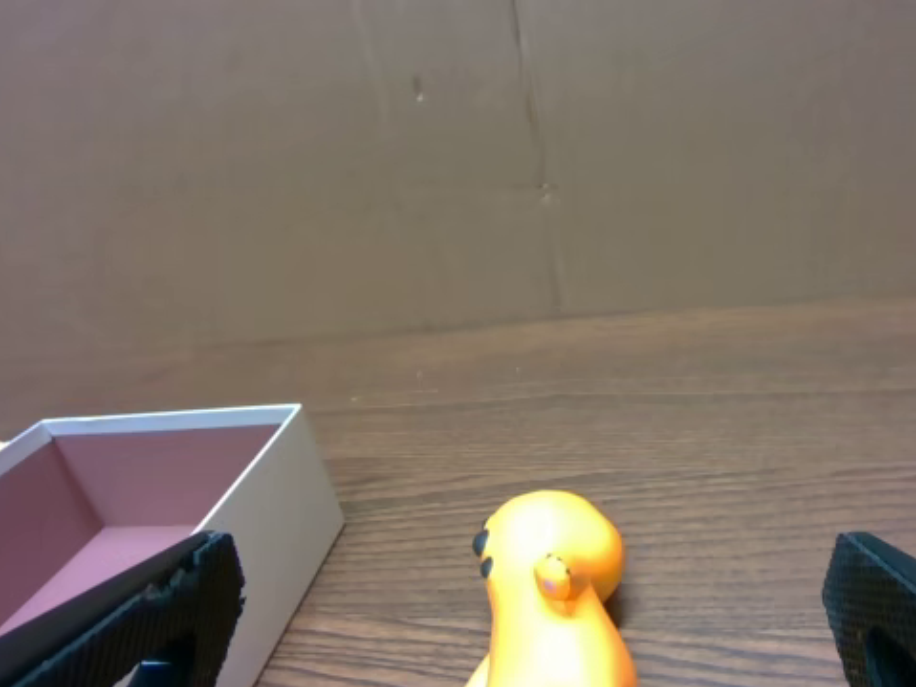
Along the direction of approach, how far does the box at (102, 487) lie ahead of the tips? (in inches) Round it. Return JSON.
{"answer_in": 10}
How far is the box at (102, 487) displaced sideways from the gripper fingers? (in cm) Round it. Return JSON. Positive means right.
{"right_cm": -28}
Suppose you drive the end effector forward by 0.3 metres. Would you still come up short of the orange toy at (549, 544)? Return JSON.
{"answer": false}
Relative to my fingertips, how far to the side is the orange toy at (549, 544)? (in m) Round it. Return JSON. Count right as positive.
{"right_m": 0.01}
